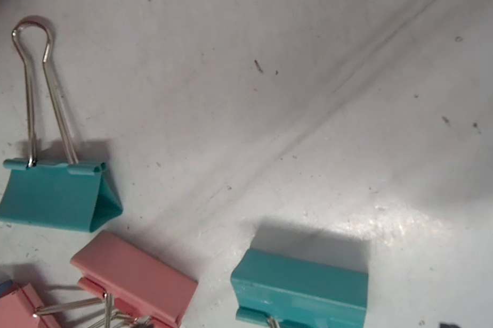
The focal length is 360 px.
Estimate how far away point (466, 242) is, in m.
0.124
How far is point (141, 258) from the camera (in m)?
0.158
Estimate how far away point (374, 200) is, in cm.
12.7
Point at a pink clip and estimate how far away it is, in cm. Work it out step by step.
Pixel: (151, 290)
Edge pixels: (79, 250), (185, 311)
Size in pixels = √((185 − 79)² + (311 − 250)²) = 122 px
Physical size ≈ 5.1 cm
Distance = focal length × physical size ÷ size in pixels = 360 × 5.1 ÷ 122 = 15.0 cm
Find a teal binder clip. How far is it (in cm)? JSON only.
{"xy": [55, 195], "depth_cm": 14.8}
